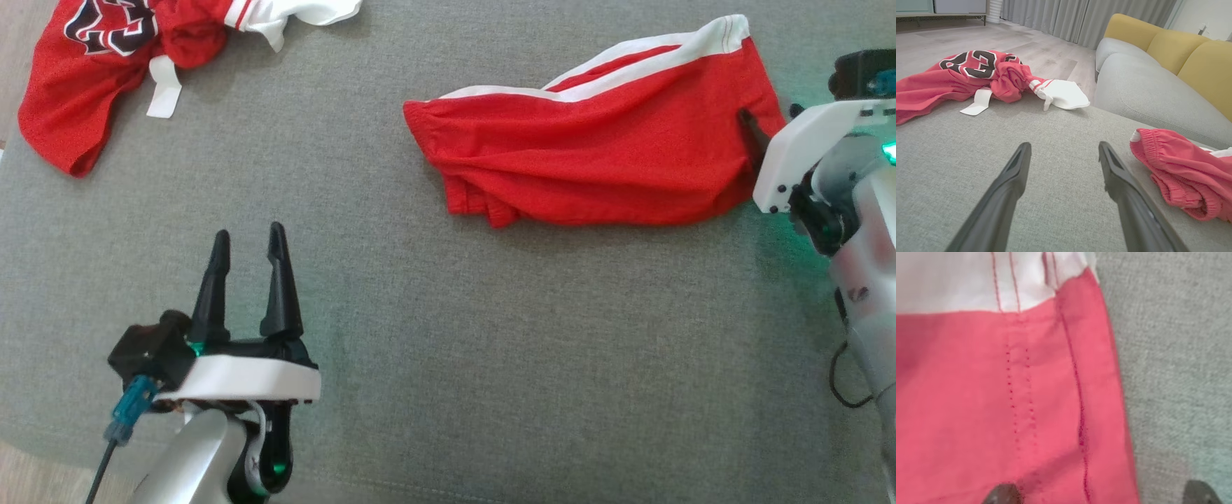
(1) So is the surface at (1178,289) further from the camera than 9.4 centimeters, would you say? True or false?
Solution: true
(2) how far the surface at (1127,286) from the surface at (1178,289)
Solution: 1.6 centimeters
(3) How far away does the surface at (1177,391) sit from the point where this was shot?
Solution: 10.8 centimeters
(4) Guess how far the surface at (1162,346) is from the lens.
Solution: 11.8 centimeters
(5) How far would I have to move to get from the surface at (1162,346) to the surface at (1176,341) in a straight line?
Solution: 0.4 centimeters
